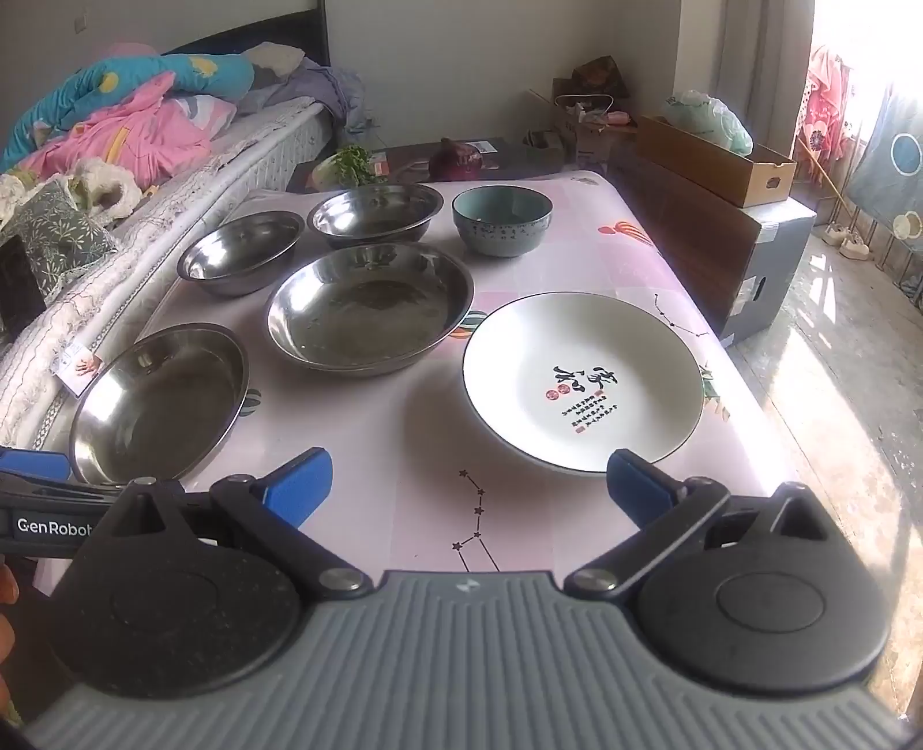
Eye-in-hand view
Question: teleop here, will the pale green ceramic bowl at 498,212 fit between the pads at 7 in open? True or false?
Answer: True

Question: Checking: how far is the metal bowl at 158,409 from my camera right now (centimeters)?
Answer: Looks like 32.3 cm.

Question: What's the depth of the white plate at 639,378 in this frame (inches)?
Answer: The white plate at 639,378 sits about 12.9 in away.

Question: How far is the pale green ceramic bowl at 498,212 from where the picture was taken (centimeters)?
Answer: The depth is 50.5 cm.

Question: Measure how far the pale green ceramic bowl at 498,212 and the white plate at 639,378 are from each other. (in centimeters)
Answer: About 28.1 cm apart.

